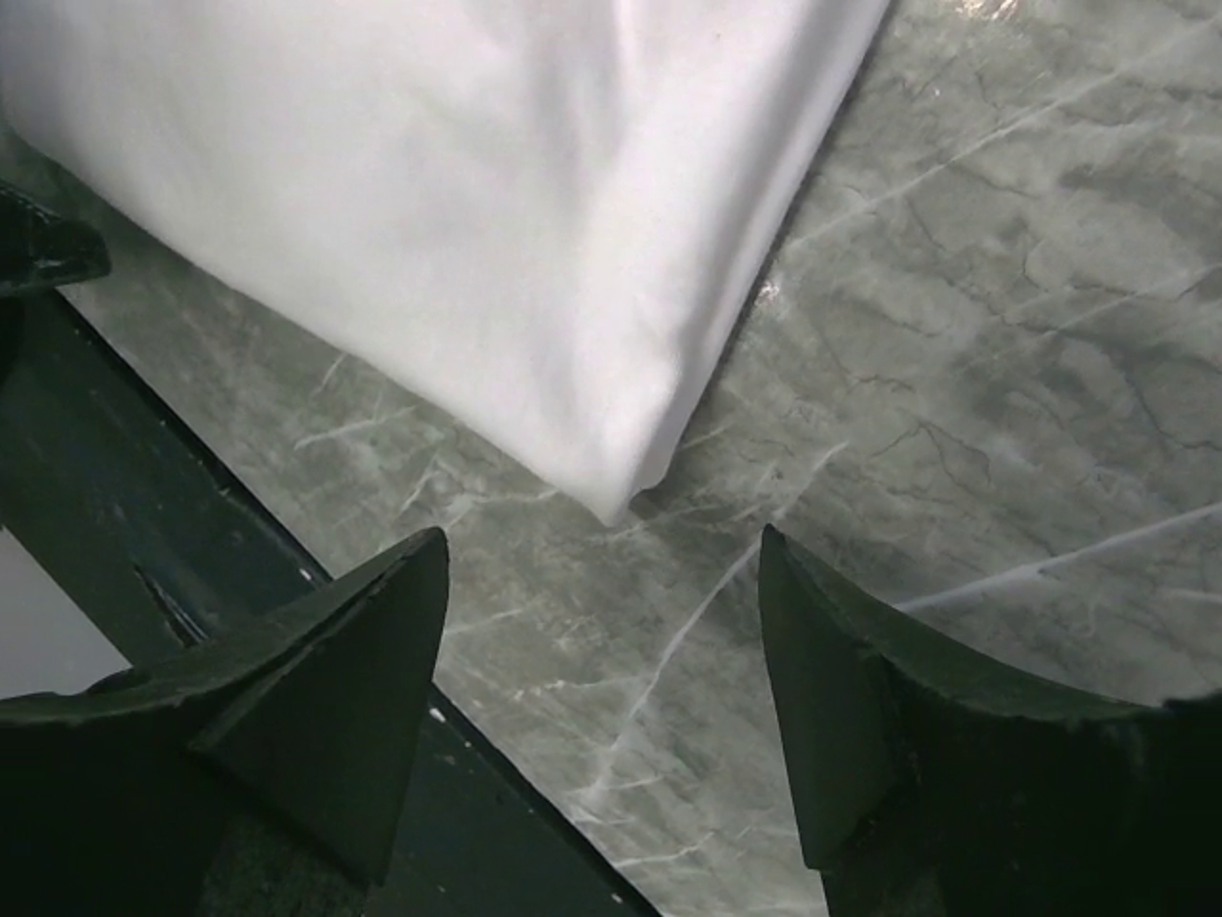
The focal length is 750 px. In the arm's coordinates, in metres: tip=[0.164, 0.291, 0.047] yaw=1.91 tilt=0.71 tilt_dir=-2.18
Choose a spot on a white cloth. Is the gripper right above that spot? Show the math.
White cloth: pixel (520, 201)
Going straight down, the gripper lands at: (670, 492)
Gap right in the picture ≈ -0.024 m
Gap up in the picture ≈ 0.066 m
Picture right, in the arm's axes = (cos(yaw), sin(yaw)) = (cos(1.91), sin(1.91)) = (-0.333, 0.943)
Picture up, in the arm's axes = (-sin(yaw), cos(yaw)) = (-0.943, -0.333)
Move = gap right × picture right + gap up × picture up = -0.024 × (-0.333, 0.943) + 0.066 × (-0.943, -0.333) = (-0.054, -0.045) m
Target = tip + move = (0.164, 0.291) + (-0.054, -0.045) = (0.110, 0.246) m
Length of the move = √((-0.054)² + (-0.045)²) = 0.070 m
Lined up (within 0.02 m)? 0.070 ≥ 0.02, so no
